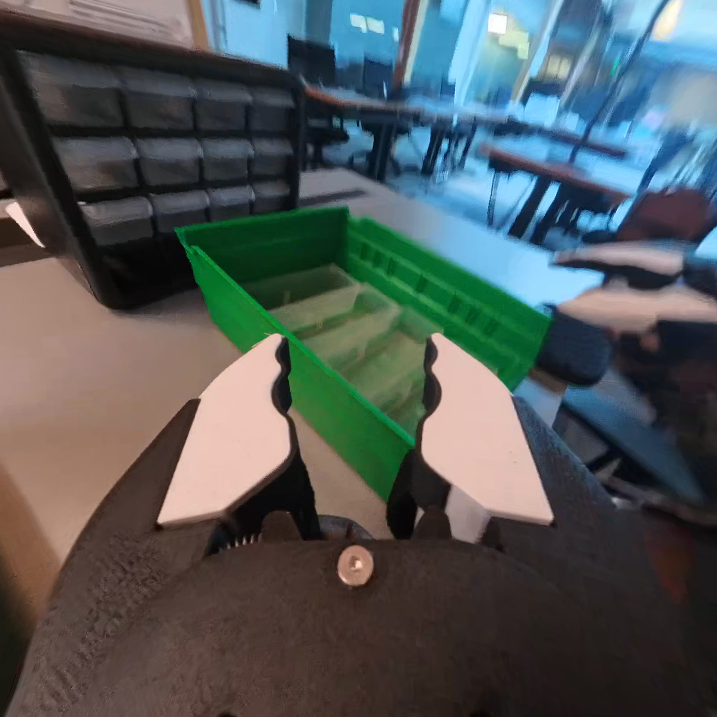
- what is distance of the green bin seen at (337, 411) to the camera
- Around 0.202 m.
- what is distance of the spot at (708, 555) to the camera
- Around 0.224 m.
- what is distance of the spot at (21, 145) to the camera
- Around 0.218 m.
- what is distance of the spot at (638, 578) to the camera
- Around 0.051 m.
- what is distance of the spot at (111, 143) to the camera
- Around 0.248 m.
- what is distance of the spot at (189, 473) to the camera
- Around 0.069 m.
